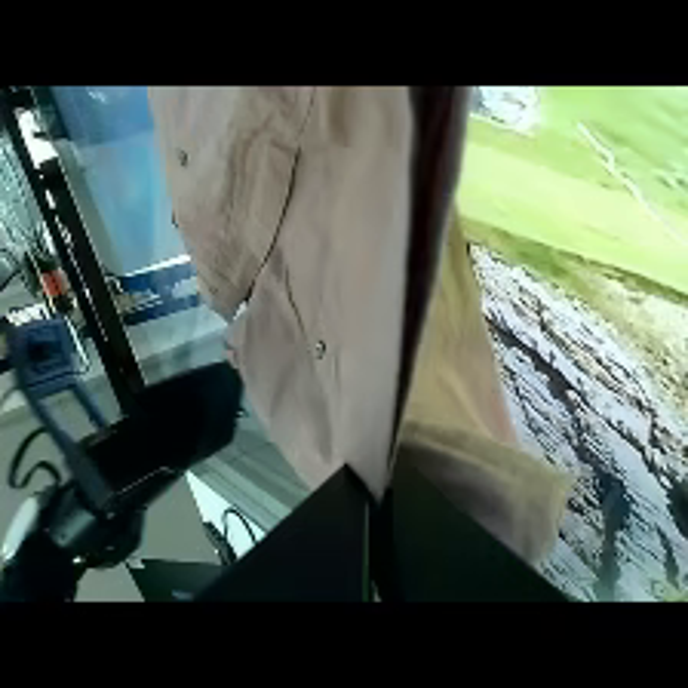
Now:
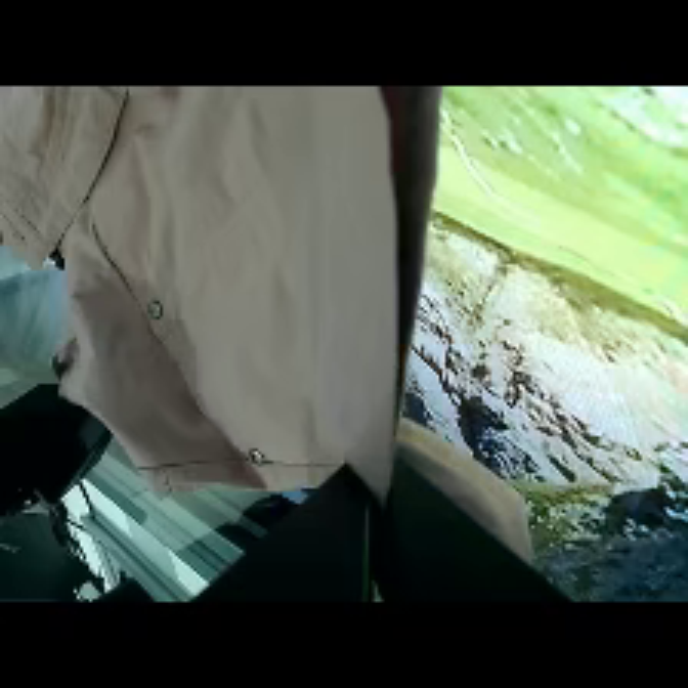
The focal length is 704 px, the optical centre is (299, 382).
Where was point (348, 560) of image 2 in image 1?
on the gripper
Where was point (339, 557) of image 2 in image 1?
on the gripper
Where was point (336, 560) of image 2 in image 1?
on the gripper
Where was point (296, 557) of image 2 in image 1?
on the gripper
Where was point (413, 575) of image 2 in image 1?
on the gripper
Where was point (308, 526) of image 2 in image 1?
on the gripper
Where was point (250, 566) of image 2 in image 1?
on the gripper
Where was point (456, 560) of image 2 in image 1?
on the gripper
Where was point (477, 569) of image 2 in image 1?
on the gripper
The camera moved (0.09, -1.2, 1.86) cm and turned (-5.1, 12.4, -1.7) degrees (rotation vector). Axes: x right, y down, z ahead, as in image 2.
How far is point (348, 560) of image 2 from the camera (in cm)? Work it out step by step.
In image 1: it moves with the camera, so can't triangulate
Depth ~ 11.0 cm
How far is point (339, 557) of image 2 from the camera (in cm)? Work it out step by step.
In image 1: it moves with the camera, so can't triangulate
Depth ~ 11.0 cm
